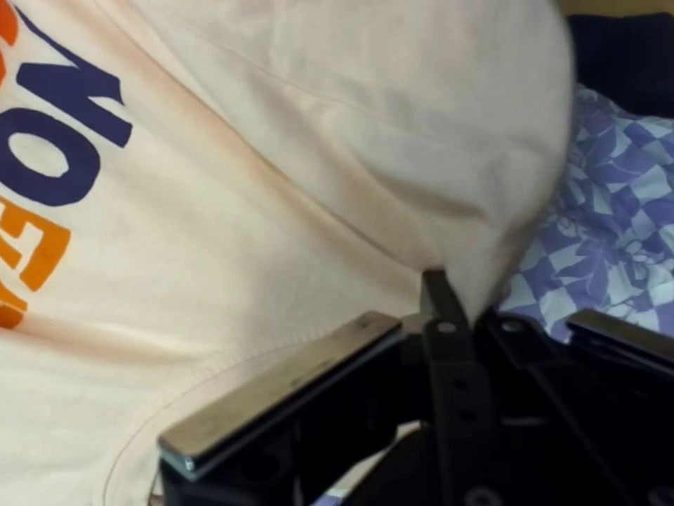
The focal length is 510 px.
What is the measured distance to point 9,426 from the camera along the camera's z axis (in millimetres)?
189

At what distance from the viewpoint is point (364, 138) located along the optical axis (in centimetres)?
16.8

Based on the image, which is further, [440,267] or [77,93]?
[77,93]

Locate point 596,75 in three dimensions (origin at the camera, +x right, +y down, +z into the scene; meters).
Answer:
(0.138, -0.095, 0.268)

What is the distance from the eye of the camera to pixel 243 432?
91 mm

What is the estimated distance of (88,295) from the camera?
18.7cm

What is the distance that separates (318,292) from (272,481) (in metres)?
0.091

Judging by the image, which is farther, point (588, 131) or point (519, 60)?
point (588, 131)

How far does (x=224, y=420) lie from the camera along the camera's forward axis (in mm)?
94

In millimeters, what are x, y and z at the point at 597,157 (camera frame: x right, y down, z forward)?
(126, -47, 244)

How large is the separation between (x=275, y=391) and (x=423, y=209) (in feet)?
0.282

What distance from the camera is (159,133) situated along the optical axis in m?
0.184

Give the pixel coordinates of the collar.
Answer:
(203, 393)

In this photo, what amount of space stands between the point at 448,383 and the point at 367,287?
0.259ft

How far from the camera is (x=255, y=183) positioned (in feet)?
0.589

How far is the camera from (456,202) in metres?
0.161

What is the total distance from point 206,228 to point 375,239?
0.059 meters

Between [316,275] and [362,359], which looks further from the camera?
[316,275]

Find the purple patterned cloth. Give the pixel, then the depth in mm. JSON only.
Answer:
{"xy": [661, 238], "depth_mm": 229}
